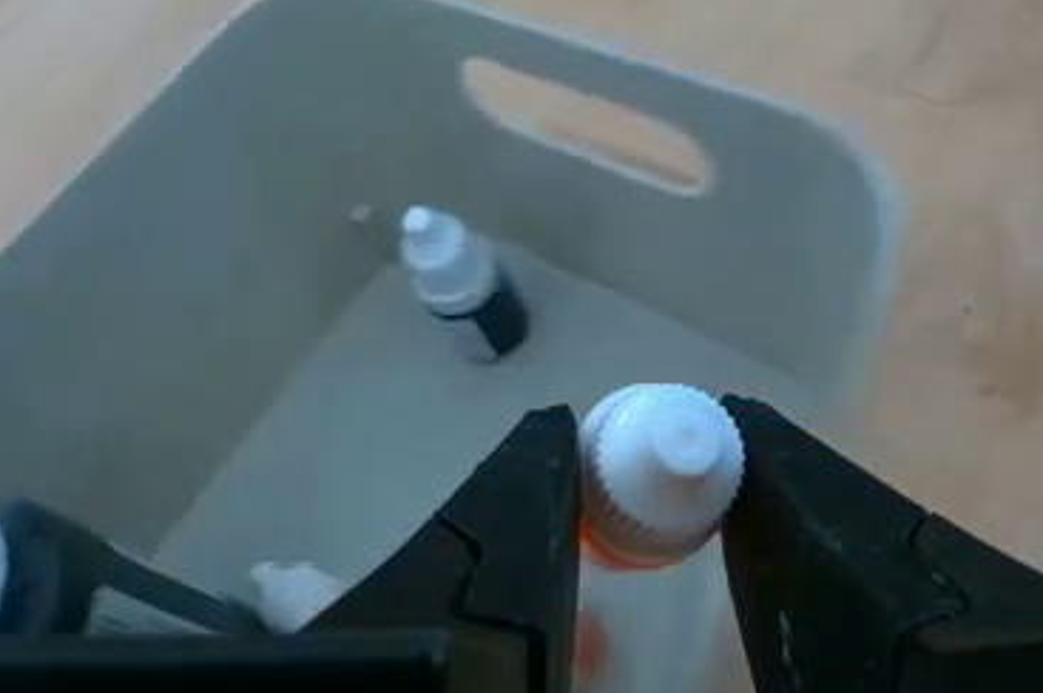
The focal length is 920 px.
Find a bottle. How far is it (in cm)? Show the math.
Position in the image: (453, 271)
Opposite edges: (421, 302), (495, 260)
Span in pixels = √((495 - 421)² + (302 - 260)²) = 85 px
True span ≈ 1.8 cm
Distance from the camera = focal length · true span / span in pixels = 920 · 1.8 / 85 = 19.5 cm
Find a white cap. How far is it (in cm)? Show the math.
Position in the image: (663, 453)
Opposite edges: (662, 384), (662, 560)
Span in pixels = 560 - 384 = 176 px
True span ≈ 1.6 cm
Distance from the camera = focal length · true span / span in pixels = 920 · 1.6 / 176 = 8.4 cm
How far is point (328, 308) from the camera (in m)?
0.234
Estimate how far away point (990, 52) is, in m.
0.233
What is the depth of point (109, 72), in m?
0.328
